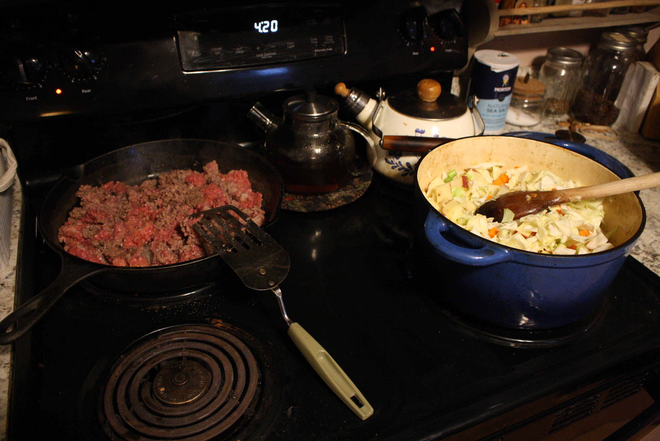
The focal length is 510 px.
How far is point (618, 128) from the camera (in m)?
0.907
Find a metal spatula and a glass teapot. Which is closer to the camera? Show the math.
Metal spatula: pixel (269, 275), depth ≈ 53.6 cm
Glass teapot: pixel (311, 143), depth ≈ 68.5 cm
Depths: 53.6 < 68.5
Closer to the camera: metal spatula
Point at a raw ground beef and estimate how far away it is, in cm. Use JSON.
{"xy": [153, 216], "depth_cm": 64.5}
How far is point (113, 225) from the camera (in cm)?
62.8
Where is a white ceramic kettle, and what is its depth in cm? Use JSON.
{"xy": [410, 122], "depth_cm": 68.2}
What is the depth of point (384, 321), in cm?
55.4
